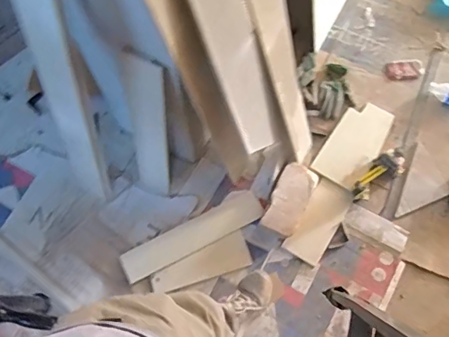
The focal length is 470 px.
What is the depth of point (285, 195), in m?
1.452
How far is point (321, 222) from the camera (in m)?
1.509
